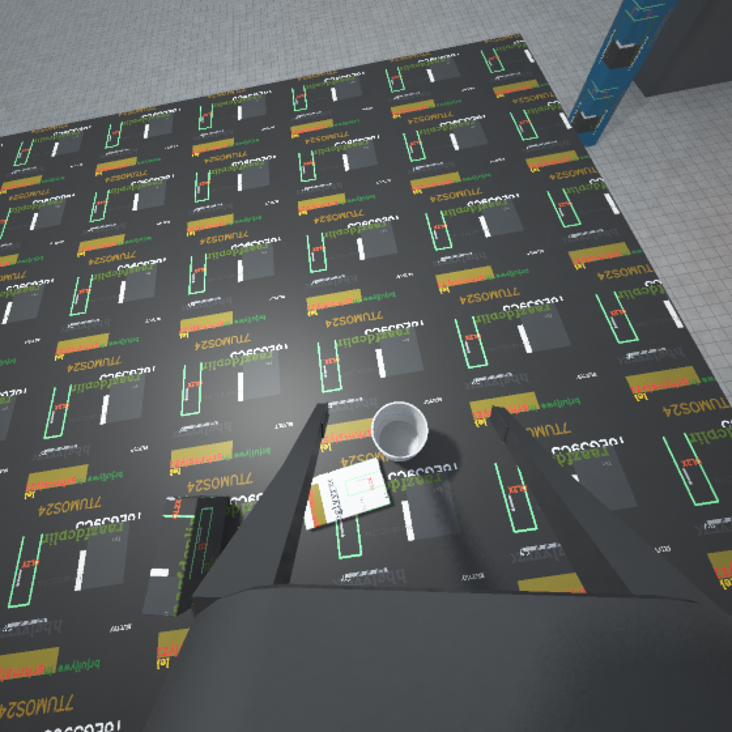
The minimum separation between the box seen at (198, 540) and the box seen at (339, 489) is 7 cm.
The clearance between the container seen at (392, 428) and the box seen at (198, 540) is 15 cm.
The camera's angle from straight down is 21°.
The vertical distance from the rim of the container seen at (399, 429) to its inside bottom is 6 cm.
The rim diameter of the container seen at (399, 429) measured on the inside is 4 cm.
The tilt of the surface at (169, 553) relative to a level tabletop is 0°.
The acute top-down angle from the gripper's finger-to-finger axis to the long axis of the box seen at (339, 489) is 18°.
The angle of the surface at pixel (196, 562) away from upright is 0°.
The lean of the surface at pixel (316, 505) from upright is 90°.
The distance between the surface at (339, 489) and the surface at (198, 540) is 12 cm.
